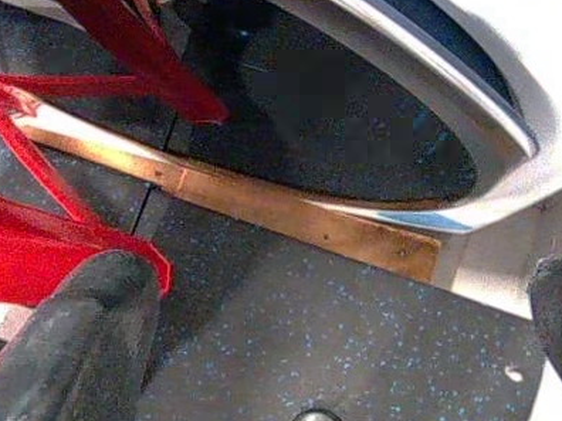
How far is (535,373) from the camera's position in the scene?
61.1 centimetres

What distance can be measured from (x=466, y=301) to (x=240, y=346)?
254mm

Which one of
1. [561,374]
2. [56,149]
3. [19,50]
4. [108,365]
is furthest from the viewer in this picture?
[56,149]

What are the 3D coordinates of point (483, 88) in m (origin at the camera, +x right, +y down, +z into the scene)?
(0.072, -0.044, 0.210)

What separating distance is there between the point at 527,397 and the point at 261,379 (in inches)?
11.12

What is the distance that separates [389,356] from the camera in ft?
2.060

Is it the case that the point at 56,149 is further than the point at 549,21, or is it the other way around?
the point at 56,149

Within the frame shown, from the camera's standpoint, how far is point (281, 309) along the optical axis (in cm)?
64.9

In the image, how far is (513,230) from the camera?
781 mm

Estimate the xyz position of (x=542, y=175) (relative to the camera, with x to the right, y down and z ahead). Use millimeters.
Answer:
(161, -22, 360)

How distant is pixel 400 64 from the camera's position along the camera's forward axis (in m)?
0.210

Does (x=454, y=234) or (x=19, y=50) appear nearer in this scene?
(x=19, y=50)

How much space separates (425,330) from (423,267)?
9.7cm

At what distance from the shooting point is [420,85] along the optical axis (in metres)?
0.223

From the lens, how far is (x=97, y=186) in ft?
2.319

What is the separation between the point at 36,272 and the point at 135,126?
0.222 meters

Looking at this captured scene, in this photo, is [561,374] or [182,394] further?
[182,394]

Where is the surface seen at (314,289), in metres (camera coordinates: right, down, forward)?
(0.037, 0.090, 0.649)

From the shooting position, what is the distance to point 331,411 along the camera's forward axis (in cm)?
62.5

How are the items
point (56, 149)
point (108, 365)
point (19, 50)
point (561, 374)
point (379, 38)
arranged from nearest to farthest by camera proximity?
point (108, 365) → point (561, 374) → point (379, 38) → point (19, 50) → point (56, 149)

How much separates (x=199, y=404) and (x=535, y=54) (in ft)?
1.762

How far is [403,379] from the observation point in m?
0.623
